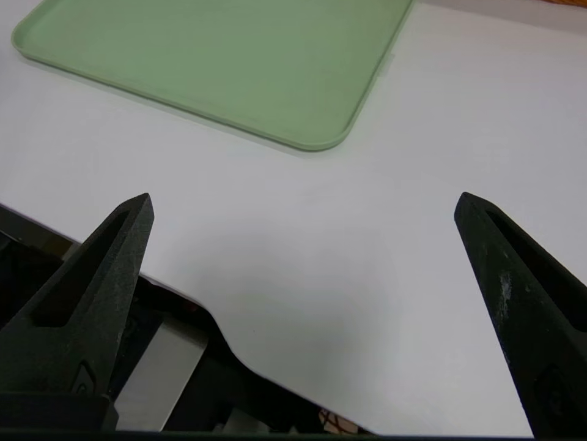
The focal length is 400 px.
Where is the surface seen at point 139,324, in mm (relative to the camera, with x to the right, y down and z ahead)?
(-146, 99, 366)

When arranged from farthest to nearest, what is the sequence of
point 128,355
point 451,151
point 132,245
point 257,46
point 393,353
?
point 257,46 → point 128,355 → point 451,151 → point 393,353 → point 132,245

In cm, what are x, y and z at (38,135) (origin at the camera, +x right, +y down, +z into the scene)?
(-23.7, -7.9, 35.2)

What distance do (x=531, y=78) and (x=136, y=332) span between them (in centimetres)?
42.4

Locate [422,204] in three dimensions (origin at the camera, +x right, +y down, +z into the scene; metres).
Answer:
(0.097, -0.012, 0.306)

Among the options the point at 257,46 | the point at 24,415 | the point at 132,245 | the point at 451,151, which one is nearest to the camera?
the point at 24,415

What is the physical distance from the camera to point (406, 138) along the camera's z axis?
0.336 meters

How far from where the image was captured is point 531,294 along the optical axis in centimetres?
8.4

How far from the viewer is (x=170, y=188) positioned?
0.320 m

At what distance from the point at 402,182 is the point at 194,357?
0.768 feet

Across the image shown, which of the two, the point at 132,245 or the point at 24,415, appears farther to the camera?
the point at 132,245

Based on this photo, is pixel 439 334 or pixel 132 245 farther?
pixel 439 334

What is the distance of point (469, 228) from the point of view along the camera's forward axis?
0.115m

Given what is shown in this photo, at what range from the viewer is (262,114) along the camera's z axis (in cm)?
35.0

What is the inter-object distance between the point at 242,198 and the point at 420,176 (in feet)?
0.464

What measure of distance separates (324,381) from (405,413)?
5.1 centimetres

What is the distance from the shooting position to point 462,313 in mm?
268

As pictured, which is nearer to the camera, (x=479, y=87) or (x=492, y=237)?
(x=492, y=237)

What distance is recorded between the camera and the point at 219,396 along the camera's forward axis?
13.20 inches

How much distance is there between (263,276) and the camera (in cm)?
28.4

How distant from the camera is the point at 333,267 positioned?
285mm

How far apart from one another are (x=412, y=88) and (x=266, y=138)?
0.455 feet

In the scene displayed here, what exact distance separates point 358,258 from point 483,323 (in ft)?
0.297
